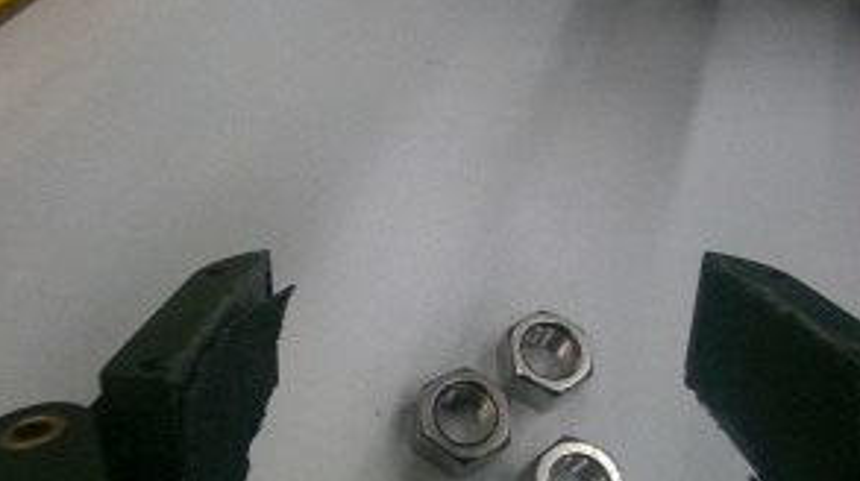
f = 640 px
The hex nut at pixel column 544, row 347 less wide than 50 millimeters?
=> yep
Give me the range from the camera to the hex nut at pixel column 544, row 347. Use mm.
=> 164
